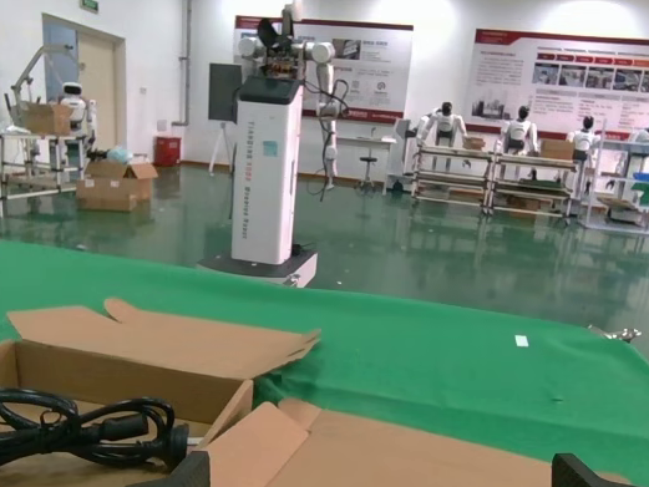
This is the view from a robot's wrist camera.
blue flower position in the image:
no blue flower in this image
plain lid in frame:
yes
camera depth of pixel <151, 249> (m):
3.78
